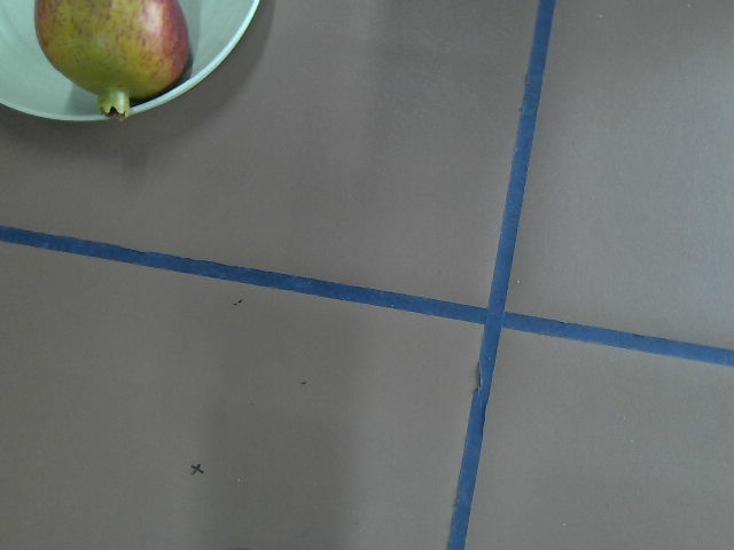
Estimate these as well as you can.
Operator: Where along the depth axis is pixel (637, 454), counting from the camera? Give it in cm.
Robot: 32.4 cm
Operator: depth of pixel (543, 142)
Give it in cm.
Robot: 33.2 cm
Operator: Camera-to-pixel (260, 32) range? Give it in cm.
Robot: 34.0 cm
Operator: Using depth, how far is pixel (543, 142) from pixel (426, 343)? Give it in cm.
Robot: 14.6 cm
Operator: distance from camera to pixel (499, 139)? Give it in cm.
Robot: 33.3 cm
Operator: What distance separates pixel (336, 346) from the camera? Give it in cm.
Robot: 33.2 cm
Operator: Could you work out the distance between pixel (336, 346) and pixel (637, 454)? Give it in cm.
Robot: 19.6 cm
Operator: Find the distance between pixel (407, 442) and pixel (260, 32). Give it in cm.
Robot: 27.6 cm
